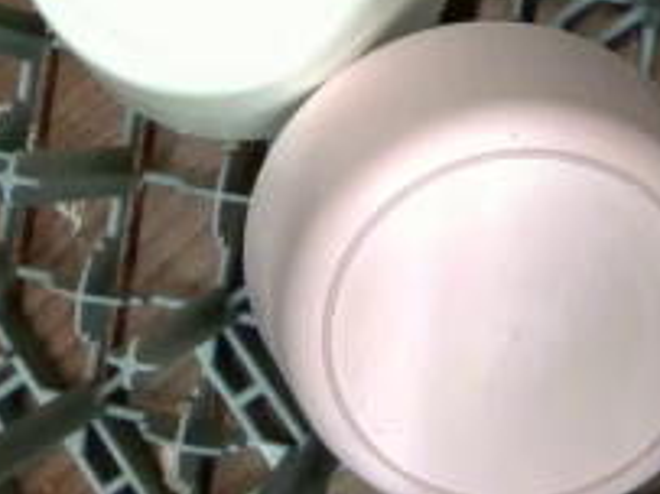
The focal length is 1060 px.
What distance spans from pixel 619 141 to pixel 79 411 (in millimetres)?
184

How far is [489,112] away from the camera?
214 mm

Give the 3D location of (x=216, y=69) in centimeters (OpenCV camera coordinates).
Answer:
(-2.7, -4.1, 24.0)

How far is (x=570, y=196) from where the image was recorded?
0.711 feet

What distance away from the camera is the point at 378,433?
236 mm

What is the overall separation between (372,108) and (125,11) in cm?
6.2

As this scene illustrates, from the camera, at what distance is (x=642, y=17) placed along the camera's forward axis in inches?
11.60

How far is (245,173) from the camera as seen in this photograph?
329mm

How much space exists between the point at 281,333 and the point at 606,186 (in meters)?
0.076

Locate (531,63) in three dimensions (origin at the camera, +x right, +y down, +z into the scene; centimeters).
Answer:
(4.3, -4.0, 22.9)

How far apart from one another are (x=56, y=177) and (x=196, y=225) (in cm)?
5.9

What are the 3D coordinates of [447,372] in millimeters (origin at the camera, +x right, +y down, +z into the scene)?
(24, 26, 229)

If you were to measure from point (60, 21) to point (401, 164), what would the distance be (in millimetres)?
91

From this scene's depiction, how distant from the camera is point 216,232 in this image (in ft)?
1.086

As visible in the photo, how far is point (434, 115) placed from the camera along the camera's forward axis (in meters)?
0.218

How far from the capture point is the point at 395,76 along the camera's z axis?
236 millimetres

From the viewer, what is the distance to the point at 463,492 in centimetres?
23.8
